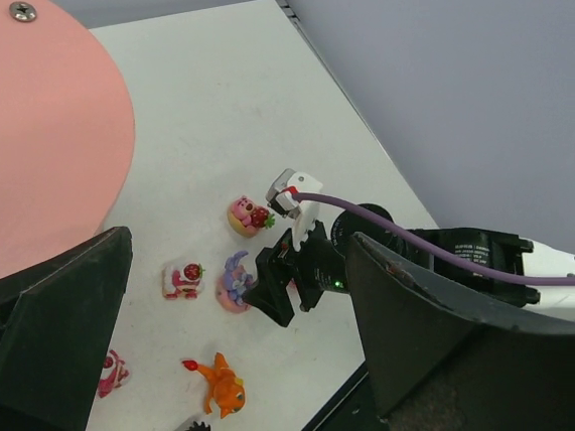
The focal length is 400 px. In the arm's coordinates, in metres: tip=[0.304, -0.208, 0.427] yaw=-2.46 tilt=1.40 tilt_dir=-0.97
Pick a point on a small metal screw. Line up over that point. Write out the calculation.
Small metal screw: pixel (21, 10)
Going straight down, the gripper lands at: (108, 353)
Offset right in the picture ≈ -0.110 m
Offset up in the picture ≈ 0.126 m
Picture right, in the arm's axes = (cos(yaw), sin(yaw)) = (cos(-2.46), sin(-2.46)) = (-0.777, -0.630)
Picture up, in the arm's axes = (-sin(yaw), cos(yaw)) = (0.630, -0.777)
Move = offset right * picture right + offset up * picture up = -0.110 * (-0.777, -0.630) + 0.126 * (0.630, -0.777) = (0.165, -0.029) m
Goal = tip + move = (0.304, -0.208) + (0.165, -0.029) = (0.469, -0.237) m
Length of the move = sqrt(0.165^2 + (-0.029)^2) = 0.168 m
Lined up before the move (within 0.02 m)? 0.168 >= 0.02, so no
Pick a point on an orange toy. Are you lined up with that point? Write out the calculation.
Orange toy: pixel (225, 385)
Going straight down, the gripper lands at: (108, 353)
Offset right in the picture ≈ 0.136 m
Offset up in the picture ≈ -0.032 m
Picture right, in the arm's axes = (cos(yaw), sin(yaw)) = (cos(-2.46), sin(-2.46)) = (-0.777, -0.630)
Picture up, in the arm's axes = (-sin(yaw), cos(yaw)) = (0.630, -0.777)
Move = offset right * picture right + offset up * picture up = 0.136 * (-0.777, -0.630) + (-0.032) * (0.630, -0.777) = (-0.126, -0.061) m
Goal = tip + move = (0.304, -0.208) + (-0.126, -0.061) = (0.178, -0.269) m
Length of the move = sqrt((-0.126)^2 + (-0.061)^2) = 0.140 m
Lined up (within 0.02 m)? 0.140 >= 0.02, so no
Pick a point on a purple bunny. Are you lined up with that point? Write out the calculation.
Purple bunny: pixel (238, 280)
Going straight down, the gripper lands at: (108, 353)
Offset right in the picture ≈ 0.150 m
Offset up in the picture ≈ 0.100 m
Picture right, in the arm's axes = (cos(yaw), sin(yaw)) = (cos(-2.46), sin(-2.46)) = (-0.777, -0.630)
Picture up, in the arm's axes = (-sin(yaw), cos(yaw)) = (0.630, -0.777)
Move = offset right * picture right + offset up * picture up = 0.150 * (-0.777, -0.630) + 0.100 * (0.630, -0.777) = (-0.054, -0.172) m
Goal = tip + move = (0.304, -0.208) + (-0.054, -0.172) = (0.250, -0.380) m
Length of the move = sqrt((-0.054)^2 + (-0.172)^2) = 0.180 m
Lined up (within 0.02 m)? 0.180 >= 0.02, so no
